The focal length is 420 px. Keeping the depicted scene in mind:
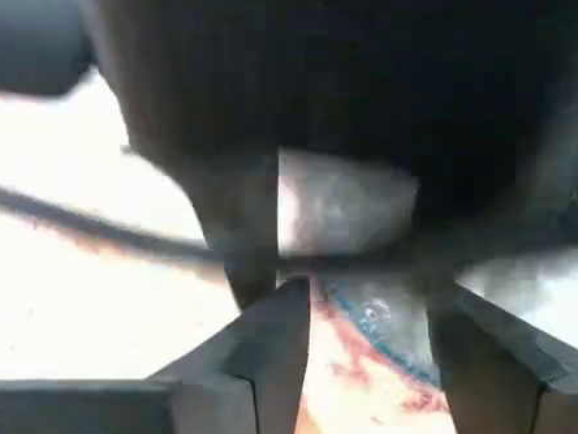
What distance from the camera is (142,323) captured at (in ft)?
0.63

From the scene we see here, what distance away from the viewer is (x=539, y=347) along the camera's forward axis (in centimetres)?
6.4

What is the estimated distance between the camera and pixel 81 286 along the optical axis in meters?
0.20

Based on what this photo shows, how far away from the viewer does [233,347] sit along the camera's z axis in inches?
2.70

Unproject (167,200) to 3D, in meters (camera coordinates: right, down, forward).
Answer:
(-0.066, -0.009, 0.238)

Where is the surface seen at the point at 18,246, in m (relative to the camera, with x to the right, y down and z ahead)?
(-0.126, 0.014, 0.210)

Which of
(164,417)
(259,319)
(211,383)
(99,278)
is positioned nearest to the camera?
(164,417)

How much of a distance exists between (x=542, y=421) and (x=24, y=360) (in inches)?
7.44

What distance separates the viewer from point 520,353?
0.06 metres

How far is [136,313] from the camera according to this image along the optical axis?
0.640 ft

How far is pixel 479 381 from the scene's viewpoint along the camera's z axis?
0.229 ft

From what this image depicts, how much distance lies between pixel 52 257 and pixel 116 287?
0.113ft

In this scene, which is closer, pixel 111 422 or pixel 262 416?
pixel 111 422

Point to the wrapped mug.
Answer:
[359,313]

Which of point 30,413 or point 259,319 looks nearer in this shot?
point 30,413

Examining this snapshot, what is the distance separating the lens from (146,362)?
0.593 ft

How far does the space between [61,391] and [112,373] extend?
15.9cm
